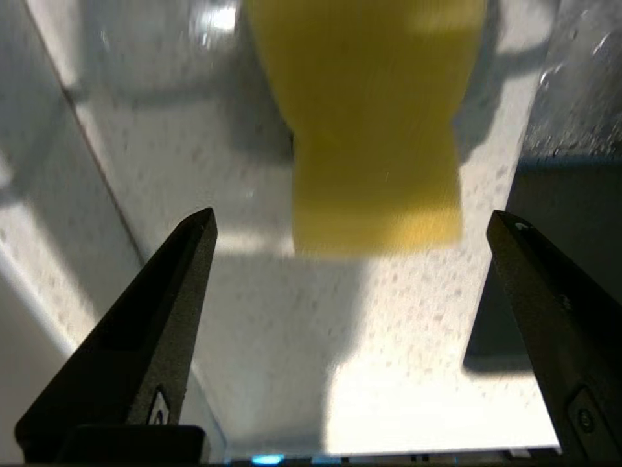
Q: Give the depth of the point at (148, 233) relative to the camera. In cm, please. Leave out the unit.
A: 17.4
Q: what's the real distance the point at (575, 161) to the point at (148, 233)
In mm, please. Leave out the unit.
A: 383
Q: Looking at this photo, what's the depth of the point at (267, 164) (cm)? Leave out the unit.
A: 15.5
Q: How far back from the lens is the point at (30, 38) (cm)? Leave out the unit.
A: 12.3
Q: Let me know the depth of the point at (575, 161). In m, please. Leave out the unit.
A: 0.382
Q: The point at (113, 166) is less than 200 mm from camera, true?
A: yes
